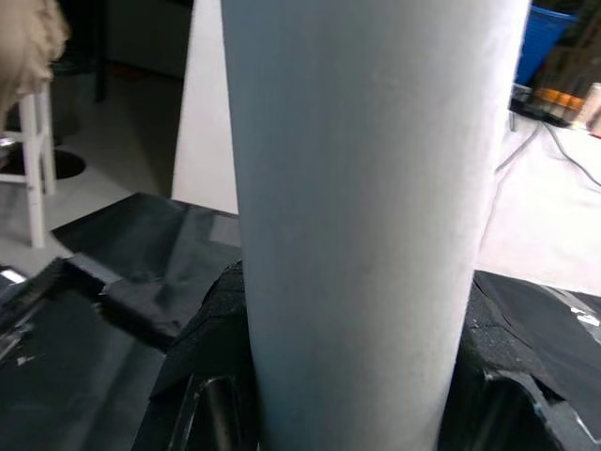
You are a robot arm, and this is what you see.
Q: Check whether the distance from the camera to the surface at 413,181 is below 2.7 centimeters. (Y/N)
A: N.
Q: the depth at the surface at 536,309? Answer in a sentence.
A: That's 48.0 centimeters.
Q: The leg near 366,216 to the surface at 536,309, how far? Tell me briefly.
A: Somewhere around 53.1 centimeters.
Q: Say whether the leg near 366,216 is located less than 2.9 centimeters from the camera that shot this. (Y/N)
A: N.
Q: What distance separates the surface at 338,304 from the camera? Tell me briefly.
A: 5.2 centimeters or so.
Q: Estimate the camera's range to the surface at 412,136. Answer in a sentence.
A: The surface at 412,136 sits about 4.8 centimeters away.
